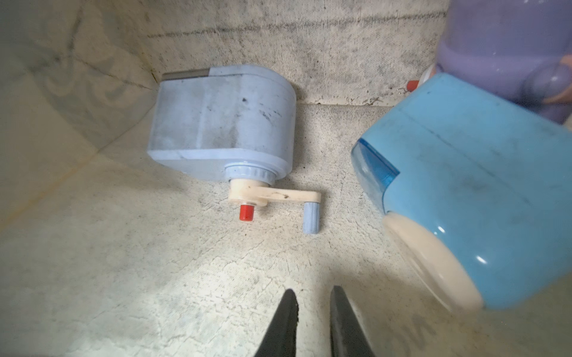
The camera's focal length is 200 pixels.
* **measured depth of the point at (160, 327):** 121 millimeters
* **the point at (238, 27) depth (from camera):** 153 millimeters
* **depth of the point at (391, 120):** 102 millimeters
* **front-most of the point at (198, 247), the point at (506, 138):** the point at (506, 138)
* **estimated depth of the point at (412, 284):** 113 millimeters
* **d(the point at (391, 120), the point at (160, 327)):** 173 millimeters
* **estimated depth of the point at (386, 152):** 96 millimeters
